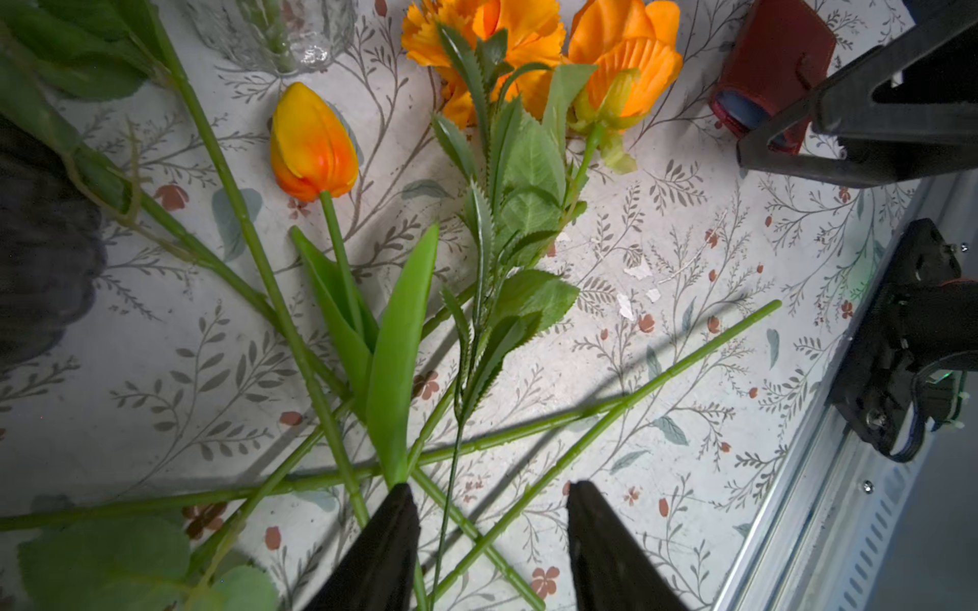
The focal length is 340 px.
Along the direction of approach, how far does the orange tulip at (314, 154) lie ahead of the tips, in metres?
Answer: 0.090 m ahead.
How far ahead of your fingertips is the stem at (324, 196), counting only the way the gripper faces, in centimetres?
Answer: About 9.0 cm, forward only.
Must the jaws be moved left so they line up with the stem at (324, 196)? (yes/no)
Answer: yes
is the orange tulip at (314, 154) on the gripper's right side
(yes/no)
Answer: no
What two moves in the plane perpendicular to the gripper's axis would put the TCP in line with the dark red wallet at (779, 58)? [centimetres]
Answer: You'd move 20.2 cm right and 12.4 cm up.
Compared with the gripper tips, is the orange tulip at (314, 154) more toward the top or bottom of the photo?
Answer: The orange tulip at (314, 154) is nearer the top of the photo than the gripper tips.
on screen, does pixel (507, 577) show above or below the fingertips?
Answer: Pixel (507, 577) appears below the fingertips in the image.
